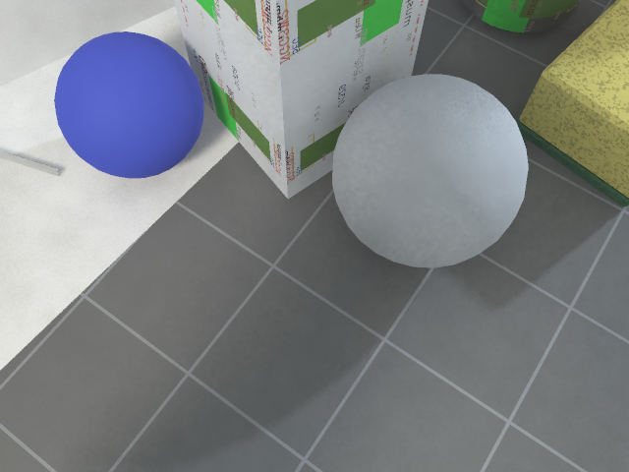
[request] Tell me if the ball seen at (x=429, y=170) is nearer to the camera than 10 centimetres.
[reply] No
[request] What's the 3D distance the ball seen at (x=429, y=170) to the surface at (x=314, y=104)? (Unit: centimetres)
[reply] 5.0
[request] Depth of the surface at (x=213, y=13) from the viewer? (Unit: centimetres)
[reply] 20.6
